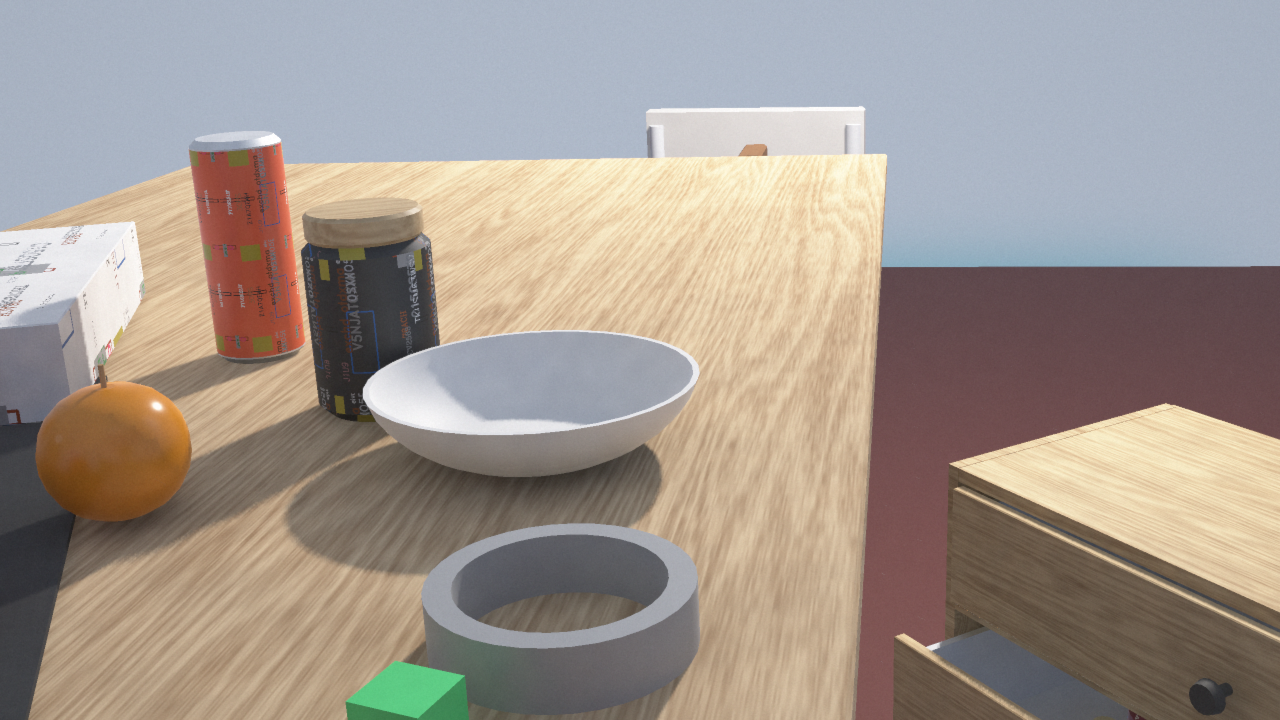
From the viewpoint of this photo, the surface at [221, 350] is 84 centimeters away.
The bowl @ [532, 399] lies at a distance from the jar @ [366, 294] of about 10 centimeters.
The depth of the can @ [247, 245] is 81 centimeters.
Along the camera's viewing axis, the surface at [198, 262] is 112 centimeters out.
Of the bowl @ [532, 399] and the surface at [1154, 543], the one in front from the camera's view is the bowl @ [532, 399].
From the lens, the surface at [629, 509] is about 60 centimeters away.
Looking through the camera, the jar @ [366, 294] is about 70 centimeters away.
The surface at [1100, 283] lies at roughly 457 centimeters from the camera.
